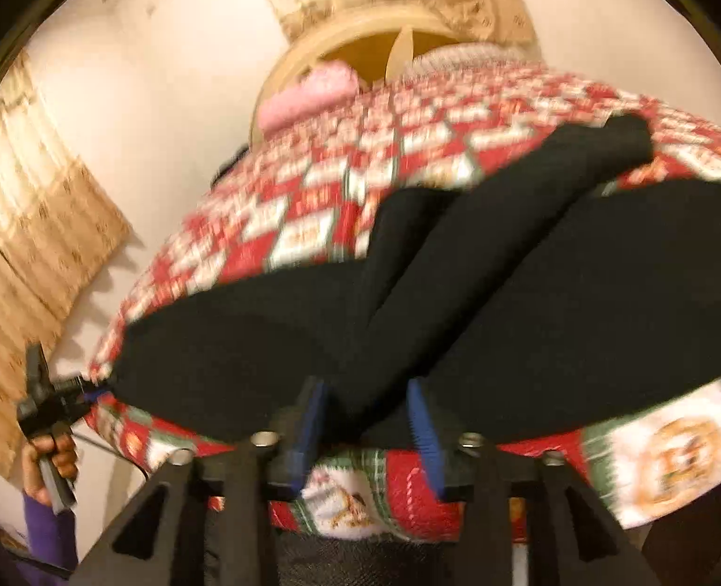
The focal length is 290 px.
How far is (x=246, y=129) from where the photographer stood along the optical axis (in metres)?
1.703

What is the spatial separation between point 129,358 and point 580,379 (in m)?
0.485

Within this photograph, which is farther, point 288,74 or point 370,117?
point 288,74

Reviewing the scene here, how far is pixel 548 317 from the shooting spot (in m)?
0.120

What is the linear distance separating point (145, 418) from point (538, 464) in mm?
354

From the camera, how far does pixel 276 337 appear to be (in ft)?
0.681

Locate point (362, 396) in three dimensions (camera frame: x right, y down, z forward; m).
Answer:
(0.001, 0.050, 0.135)

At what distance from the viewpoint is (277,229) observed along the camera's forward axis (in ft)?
1.250

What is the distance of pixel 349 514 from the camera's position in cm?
12.3

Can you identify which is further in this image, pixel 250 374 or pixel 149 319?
pixel 149 319

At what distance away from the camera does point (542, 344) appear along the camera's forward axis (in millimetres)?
115

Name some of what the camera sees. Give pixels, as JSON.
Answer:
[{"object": "pants", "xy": [573, 304]}, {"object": "curved cream headboard", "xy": [399, 37]}]

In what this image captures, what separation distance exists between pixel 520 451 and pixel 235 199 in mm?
712

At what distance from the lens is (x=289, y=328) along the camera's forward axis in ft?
0.680

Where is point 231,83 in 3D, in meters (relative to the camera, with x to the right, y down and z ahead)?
(-0.885, -1.457, 1.449)

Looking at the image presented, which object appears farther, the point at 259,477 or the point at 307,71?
the point at 307,71

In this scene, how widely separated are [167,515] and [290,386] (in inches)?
5.23

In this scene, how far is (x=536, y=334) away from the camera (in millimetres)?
119
